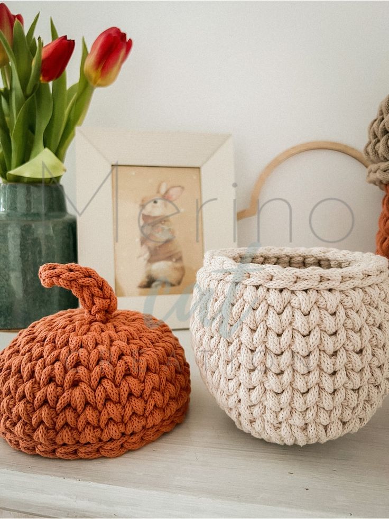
Input: As seen in the photo, which lies farther from the camera: the white wooden picture frame or the braided knit cord near (82, 288)? Reply in plain English.
Output: The white wooden picture frame, by depth.
Input: What does the braided knit cord near (82, 288) measure across? Reply in plain English.
Output: Maybe 2.5cm.
Input: The white wooden picture frame — how wide is it in reality? Reply in plain English.
Output: Around 17.6cm across.
Input: is the framed rabbit illustration thinner than 10cm across
True or false?
Output: False.
Input: the depth at the green tulip leaf near (57, 107)? Reply in plain English.
Output: Maybe 67.2cm.
Input: How distant is the framed rabbit illustration near (154, 213) from the green tulip leaf near (57, 107)? Reply in plain English.
Output: It's about 15.3cm.
